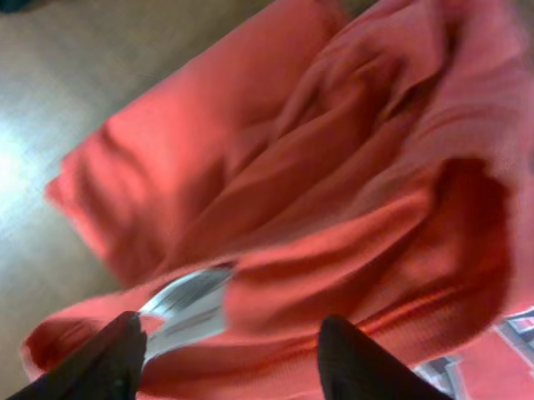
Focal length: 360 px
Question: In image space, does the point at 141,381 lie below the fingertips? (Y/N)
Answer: Y.

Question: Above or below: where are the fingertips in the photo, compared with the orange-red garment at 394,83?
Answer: The fingertips appear below the orange-red garment at 394,83 in the photo.

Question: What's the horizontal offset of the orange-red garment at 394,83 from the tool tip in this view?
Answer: The left/right gap between the gripper fingers and the orange-red garment at 394,83 measures 2.9in right.

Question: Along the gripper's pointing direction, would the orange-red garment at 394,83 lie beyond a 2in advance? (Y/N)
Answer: Y

